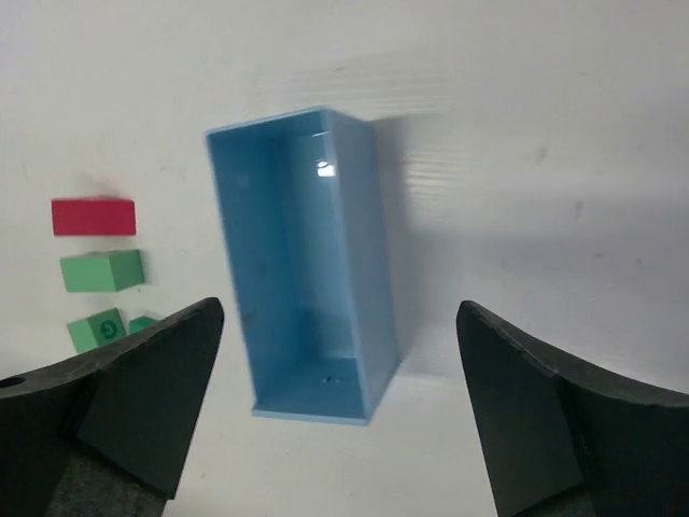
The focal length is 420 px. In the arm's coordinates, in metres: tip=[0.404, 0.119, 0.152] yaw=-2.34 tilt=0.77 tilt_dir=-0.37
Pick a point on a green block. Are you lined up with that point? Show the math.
Green block: pixel (109, 271)
Spot straight below the gripper: (420, 251)
Gap right in the picture ≈ -0.244 m
Gap up in the picture ≈ -0.026 m
Picture right, in the arm's axes = (cos(yaw), sin(yaw)) = (cos(-2.34), sin(-2.34)) = (-0.696, -0.718)
Picture up, in the arm's axes = (-sin(yaw), cos(yaw)) = (0.718, -0.696)
Move = gap right × picture right + gap up × picture up = -0.244 × (-0.696, -0.718) + (-0.026) × (0.718, -0.696) = (0.151, 0.193) m
Goal = tip + move = (0.404, 0.119) + (0.151, 0.193) = (0.555, 0.312) m
Length of the move = √(0.151² + 0.193²) = 0.245 m
Lined up (within 0.02 m)? 0.245 ≥ 0.02, so no
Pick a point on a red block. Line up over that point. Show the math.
Red block: pixel (78, 215)
Spot straight below the gripper: (420, 251)
Gap right in the picture ≈ -0.271 m
Gap up in the picture ≈ 0.019 m
Picture right, in the arm's axes = (cos(yaw), sin(yaw)) = (cos(-2.34), sin(-2.34)) = (-0.696, -0.718)
Picture up, in the arm's axes = (-sin(yaw), cos(yaw)) = (0.718, -0.696)
Move = gap right × picture right + gap up × picture up = -0.271 × (-0.696, -0.718) + 0.019 × (0.718, -0.696) = (0.202, 0.181) m
Goal = tip + move = (0.404, 0.119) + (0.202, 0.181) = (0.606, 0.300) m
Length of the move = √(0.202² + 0.181²) = 0.271 m
Already lined up (within 0.02 m)? 0.271 ≥ 0.02, so no
